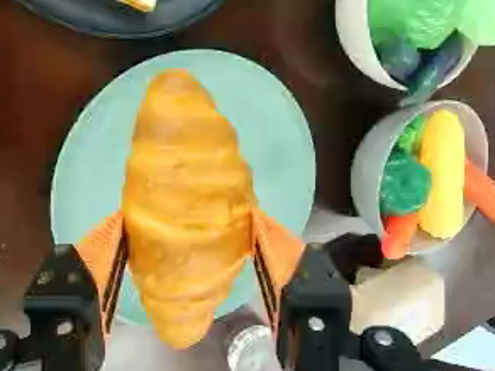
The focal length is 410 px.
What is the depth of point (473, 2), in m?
0.356
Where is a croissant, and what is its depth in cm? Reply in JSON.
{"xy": [190, 199], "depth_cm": 16.7}
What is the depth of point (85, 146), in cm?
32.6
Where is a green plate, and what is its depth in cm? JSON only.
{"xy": [265, 116], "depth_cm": 39.1}
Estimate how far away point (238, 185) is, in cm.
17.3
